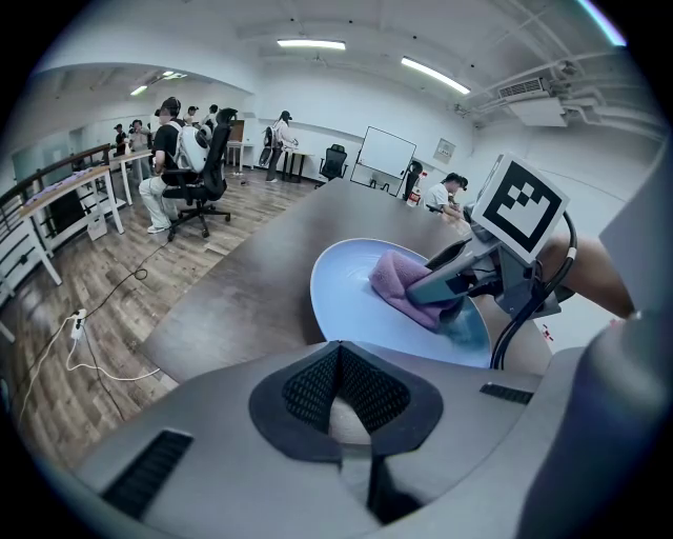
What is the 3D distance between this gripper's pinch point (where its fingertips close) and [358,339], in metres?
0.05

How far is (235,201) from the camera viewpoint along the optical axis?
2110mm

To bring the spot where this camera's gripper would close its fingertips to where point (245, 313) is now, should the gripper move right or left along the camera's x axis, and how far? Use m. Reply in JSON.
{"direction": "left", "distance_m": 0.104}

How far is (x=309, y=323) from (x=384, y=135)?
437.9 cm

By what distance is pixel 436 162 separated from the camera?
3.33 meters

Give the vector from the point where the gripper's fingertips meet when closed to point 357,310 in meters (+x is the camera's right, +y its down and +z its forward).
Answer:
(0.014, -0.001, 0.075)

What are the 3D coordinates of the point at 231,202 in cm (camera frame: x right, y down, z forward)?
(-160.2, -95.8, 204.8)

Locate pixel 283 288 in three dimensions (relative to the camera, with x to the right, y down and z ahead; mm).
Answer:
(-67, 28, 187)

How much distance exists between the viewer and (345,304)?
18.5 centimetres

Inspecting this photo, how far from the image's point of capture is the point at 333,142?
3.47 meters

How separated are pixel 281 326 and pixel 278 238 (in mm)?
165

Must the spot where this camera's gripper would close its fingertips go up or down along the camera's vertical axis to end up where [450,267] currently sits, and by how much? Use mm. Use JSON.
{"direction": "up", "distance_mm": 52}

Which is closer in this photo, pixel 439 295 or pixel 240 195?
pixel 439 295

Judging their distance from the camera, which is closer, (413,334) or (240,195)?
(413,334)

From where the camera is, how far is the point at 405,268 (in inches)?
7.82

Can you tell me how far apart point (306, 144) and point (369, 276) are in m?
4.71

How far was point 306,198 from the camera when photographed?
0.47 meters

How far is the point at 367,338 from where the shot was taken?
158 mm

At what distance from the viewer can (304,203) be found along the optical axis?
43.1cm

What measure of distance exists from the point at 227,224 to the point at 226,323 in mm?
1951

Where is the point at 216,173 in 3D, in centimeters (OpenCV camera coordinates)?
(-114.8, -87.5, 115.3)

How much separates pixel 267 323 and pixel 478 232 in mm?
231

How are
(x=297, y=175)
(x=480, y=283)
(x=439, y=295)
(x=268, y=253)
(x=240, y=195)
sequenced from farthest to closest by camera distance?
(x=297, y=175)
(x=240, y=195)
(x=268, y=253)
(x=439, y=295)
(x=480, y=283)

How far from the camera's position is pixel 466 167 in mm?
3124

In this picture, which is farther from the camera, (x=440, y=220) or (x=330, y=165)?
(x=330, y=165)

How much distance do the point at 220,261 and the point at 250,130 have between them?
562.9 cm

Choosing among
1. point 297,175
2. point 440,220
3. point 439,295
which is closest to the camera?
point 439,295
